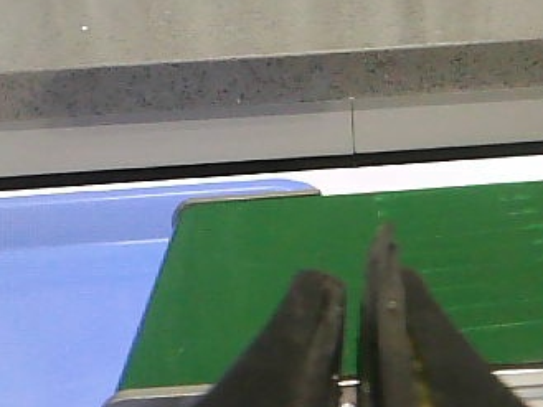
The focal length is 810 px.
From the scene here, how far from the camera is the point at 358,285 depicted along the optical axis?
0.36m

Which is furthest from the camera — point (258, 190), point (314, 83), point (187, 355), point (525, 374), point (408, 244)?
point (314, 83)

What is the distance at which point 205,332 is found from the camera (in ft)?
1.13

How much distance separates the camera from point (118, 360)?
0.44m

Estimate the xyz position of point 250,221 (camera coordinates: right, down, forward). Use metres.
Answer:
(-0.011, 0.009, 0.422)

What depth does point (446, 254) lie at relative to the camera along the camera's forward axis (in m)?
0.37

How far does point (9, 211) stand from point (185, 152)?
0.467 ft

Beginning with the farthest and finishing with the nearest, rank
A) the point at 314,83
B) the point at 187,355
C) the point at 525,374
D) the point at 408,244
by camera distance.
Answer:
the point at 314,83, the point at 408,244, the point at 187,355, the point at 525,374

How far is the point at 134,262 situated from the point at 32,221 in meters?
0.08

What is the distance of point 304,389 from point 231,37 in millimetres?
582

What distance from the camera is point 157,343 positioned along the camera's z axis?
342 millimetres

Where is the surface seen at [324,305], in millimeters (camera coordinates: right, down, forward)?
(7, 13, 105)

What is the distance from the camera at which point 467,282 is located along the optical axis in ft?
1.15

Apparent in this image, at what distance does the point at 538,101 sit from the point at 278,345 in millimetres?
550

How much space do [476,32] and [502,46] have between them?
30 mm

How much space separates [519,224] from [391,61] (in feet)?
0.76

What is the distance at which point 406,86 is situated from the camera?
59.4 centimetres

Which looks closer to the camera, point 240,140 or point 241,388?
point 241,388

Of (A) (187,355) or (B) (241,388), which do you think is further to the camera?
(A) (187,355)

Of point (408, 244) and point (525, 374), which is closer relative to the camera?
point (525, 374)

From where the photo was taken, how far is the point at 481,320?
1.066 ft

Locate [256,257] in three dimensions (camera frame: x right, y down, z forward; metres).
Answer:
(-0.007, 0.026, 0.393)

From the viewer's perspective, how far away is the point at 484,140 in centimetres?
61.9
